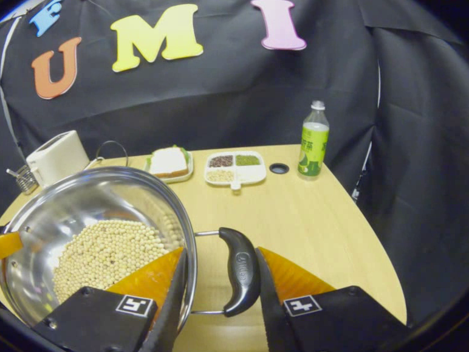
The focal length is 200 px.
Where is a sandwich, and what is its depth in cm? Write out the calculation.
Position in the image: (166, 163)
Endpoints: (147, 167), (190, 158)
Apparent span = √((190 − 147)² + (167 − 158)²) = 44 px
True span ≈ 12.6 cm
Depth = focal length × true span / apparent span = 200 × 12.6 / 44 = 57.3 cm
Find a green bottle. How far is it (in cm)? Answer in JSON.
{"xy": [315, 123], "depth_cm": 38.1}
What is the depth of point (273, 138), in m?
0.763
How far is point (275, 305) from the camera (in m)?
0.067
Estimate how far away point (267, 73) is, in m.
0.611
